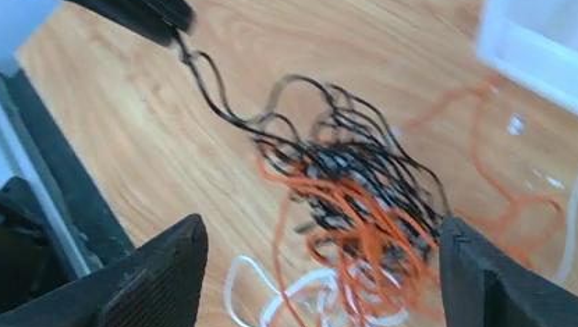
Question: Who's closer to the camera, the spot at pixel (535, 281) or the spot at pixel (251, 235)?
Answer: the spot at pixel (535, 281)

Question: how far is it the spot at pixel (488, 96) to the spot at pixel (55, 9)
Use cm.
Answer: 51.7 centimeters

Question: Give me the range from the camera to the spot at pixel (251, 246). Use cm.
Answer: 38.9 centimeters

